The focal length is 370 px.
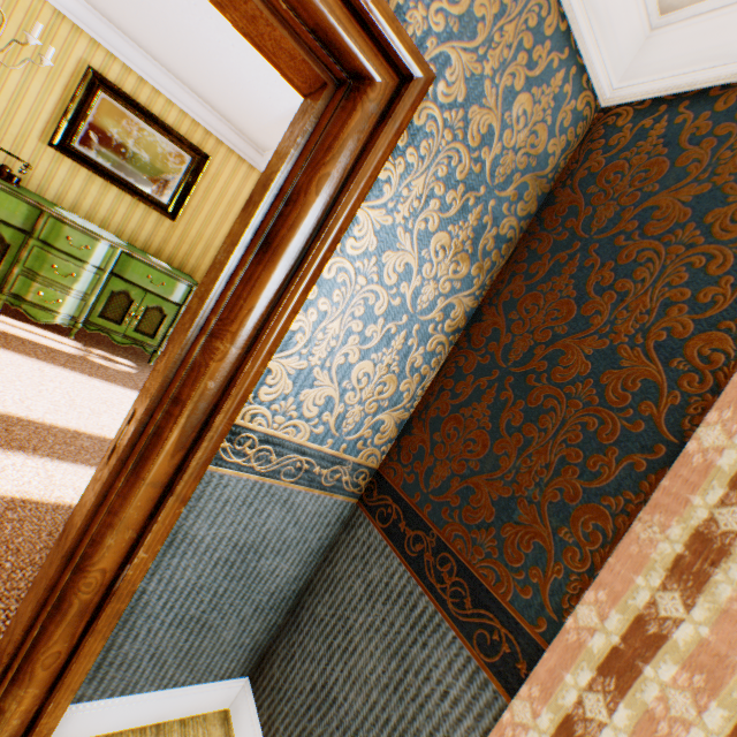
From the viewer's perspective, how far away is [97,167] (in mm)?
4398

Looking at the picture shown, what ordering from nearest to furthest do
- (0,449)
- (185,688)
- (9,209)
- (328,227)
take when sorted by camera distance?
(328,227) < (185,688) < (0,449) < (9,209)

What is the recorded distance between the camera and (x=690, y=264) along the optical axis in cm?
104

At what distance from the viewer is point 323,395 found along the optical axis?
1.30 m

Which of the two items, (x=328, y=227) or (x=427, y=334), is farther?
(x=427, y=334)

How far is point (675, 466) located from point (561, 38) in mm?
1414

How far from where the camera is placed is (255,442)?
123 cm

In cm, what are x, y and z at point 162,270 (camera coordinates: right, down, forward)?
(-246, -118, 442)

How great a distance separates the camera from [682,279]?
104cm

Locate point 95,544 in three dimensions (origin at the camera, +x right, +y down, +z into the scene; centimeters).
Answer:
(-79, 51, 107)

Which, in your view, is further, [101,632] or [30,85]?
[30,85]

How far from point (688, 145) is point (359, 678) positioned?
6.76 feet

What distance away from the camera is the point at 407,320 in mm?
1366

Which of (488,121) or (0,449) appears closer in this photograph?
(488,121)

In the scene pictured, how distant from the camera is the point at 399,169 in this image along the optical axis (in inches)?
44.7

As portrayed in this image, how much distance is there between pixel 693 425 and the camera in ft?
2.95

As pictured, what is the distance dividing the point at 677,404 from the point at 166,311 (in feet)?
16.6

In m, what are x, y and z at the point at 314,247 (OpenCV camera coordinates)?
(-0.15, -0.34, 1.02)

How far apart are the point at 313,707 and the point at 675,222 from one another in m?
2.04

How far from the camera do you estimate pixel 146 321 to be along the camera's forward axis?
4598 mm

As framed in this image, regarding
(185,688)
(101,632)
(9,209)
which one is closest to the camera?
(101,632)

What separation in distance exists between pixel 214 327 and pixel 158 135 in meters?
5.02

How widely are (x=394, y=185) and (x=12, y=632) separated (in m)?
1.87
